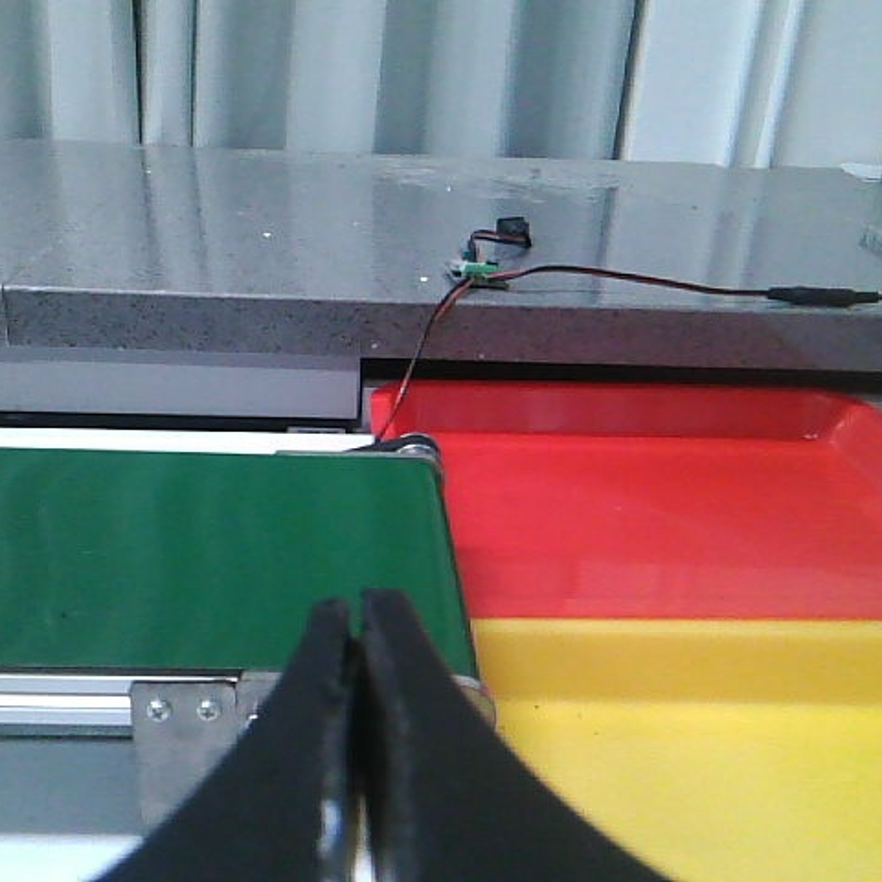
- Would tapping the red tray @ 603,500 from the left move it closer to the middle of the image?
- No
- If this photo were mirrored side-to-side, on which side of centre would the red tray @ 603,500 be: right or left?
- Left
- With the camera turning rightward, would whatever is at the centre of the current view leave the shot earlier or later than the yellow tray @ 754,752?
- Earlier
